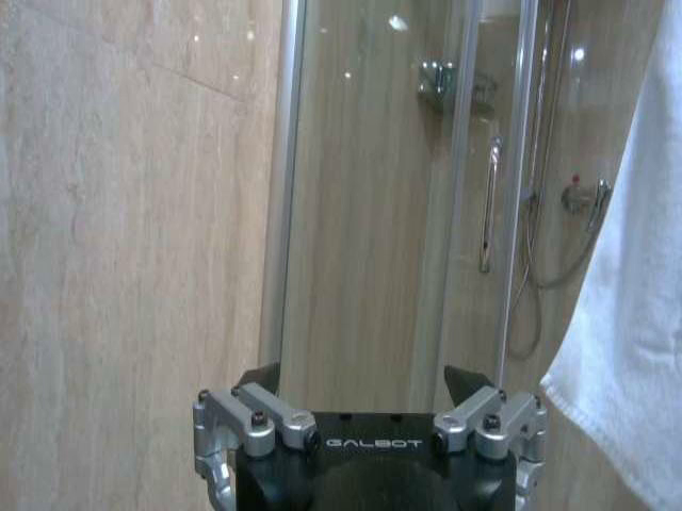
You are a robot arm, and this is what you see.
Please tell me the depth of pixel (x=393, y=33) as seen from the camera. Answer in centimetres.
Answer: 58.7 cm
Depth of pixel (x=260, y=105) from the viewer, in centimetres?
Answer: 66.7 cm
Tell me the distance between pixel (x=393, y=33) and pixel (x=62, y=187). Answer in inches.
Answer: 20.2 in
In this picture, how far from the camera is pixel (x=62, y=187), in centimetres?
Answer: 43.3 cm
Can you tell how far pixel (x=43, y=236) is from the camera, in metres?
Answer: 0.422 m
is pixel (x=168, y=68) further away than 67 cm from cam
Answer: no
